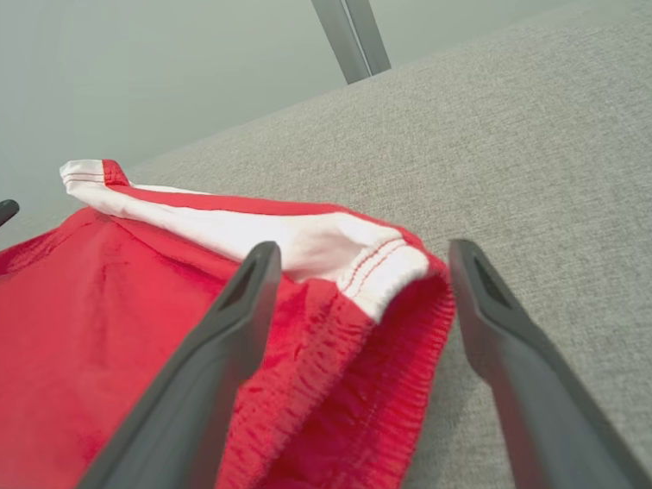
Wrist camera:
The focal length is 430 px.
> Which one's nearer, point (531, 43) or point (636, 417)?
point (636, 417)
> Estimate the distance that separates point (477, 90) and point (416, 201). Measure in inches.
around 3.8 inches
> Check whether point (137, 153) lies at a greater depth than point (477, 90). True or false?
true
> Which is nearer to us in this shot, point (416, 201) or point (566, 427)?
point (566, 427)
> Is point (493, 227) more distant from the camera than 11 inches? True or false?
false
